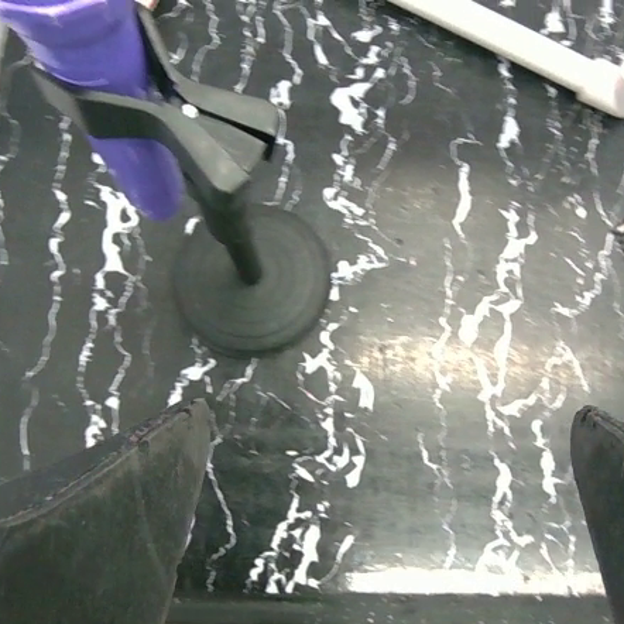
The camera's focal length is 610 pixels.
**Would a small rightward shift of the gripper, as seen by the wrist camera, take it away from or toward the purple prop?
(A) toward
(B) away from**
B

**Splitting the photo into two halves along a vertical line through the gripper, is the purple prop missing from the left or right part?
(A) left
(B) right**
B

